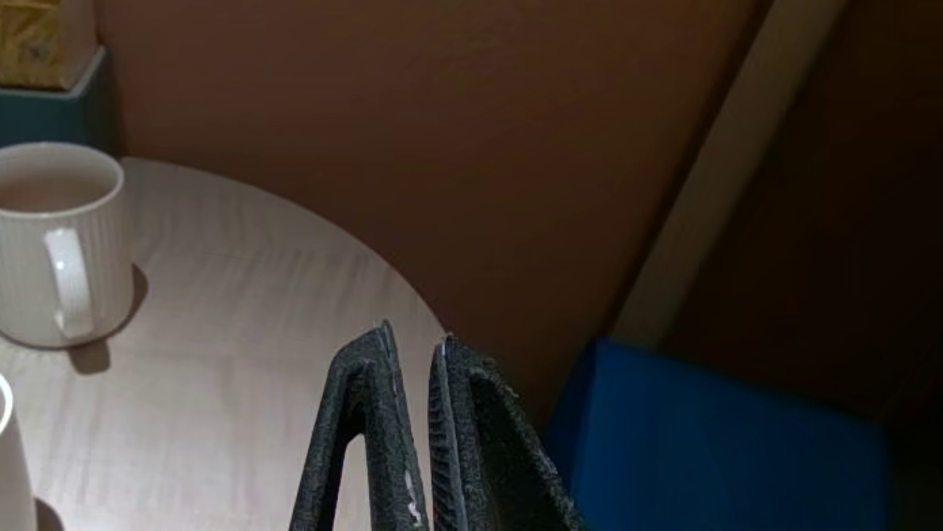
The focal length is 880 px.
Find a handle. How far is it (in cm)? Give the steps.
Position in the image: (76, 321)
Edge pixels: (61, 227), (77, 336)
Apparent size = sqrt((77 - 61)^2 + (336 - 227)^2) = 110 px
Real size ≈ 6.2 cm
Distance = focal length * real size / apparent size = 880 * 6.2 / 110 = 49.6 cm
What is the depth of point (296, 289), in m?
0.621
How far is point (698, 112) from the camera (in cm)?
75.2
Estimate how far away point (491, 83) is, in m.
0.734
